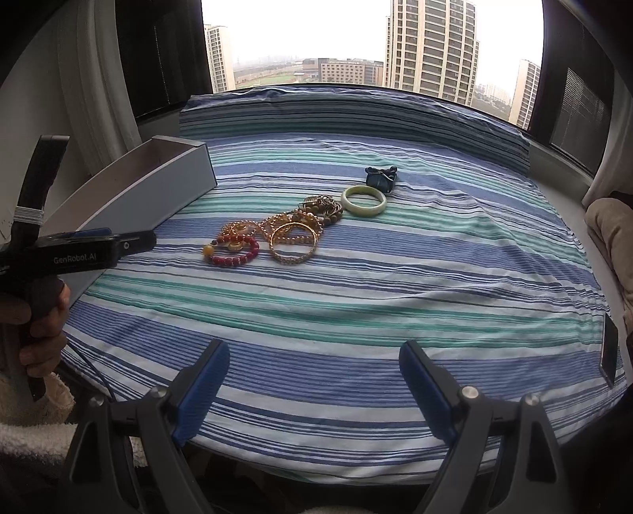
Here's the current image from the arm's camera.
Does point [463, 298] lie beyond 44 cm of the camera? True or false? False
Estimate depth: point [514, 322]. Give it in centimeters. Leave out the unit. 24.2
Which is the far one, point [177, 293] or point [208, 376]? point [177, 293]
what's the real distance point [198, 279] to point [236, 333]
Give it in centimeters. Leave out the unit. 10.4
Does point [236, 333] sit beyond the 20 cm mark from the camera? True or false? True
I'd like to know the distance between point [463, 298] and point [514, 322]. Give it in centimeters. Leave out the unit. 9.1
